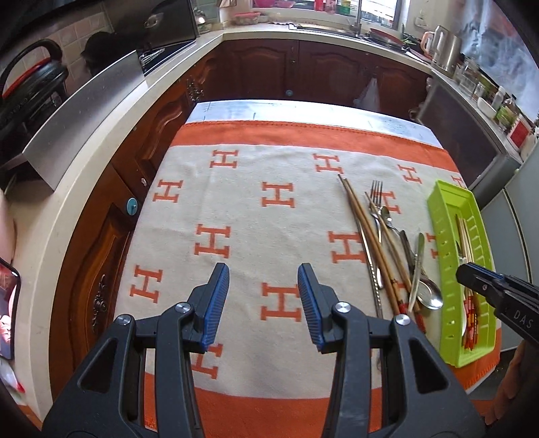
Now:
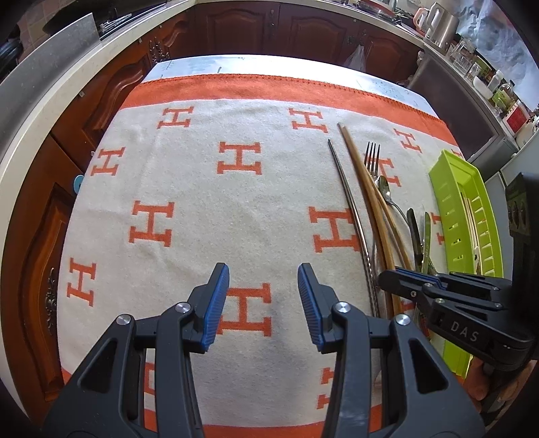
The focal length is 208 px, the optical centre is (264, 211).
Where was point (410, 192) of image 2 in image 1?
[408, 217]
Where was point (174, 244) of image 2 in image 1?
[231, 256]
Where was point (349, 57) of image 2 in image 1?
[364, 90]
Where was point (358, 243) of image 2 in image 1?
[364, 257]
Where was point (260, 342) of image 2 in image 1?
[293, 326]
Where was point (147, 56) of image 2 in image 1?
[185, 93]
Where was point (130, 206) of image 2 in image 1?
[194, 227]
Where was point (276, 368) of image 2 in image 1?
[304, 347]
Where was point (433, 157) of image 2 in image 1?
[431, 186]
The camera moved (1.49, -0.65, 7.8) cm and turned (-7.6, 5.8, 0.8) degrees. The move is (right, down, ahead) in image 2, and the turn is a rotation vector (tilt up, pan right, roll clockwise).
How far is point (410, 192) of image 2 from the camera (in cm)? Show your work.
Match in image 1: (408, 217)
Lens distortion: too large to triangulate
Depth ≈ 21.7 cm
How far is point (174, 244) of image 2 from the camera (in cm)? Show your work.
Match in image 1: (231, 256)
Lens distortion: too large to triangulate
Depth ≈ 17.1 cm
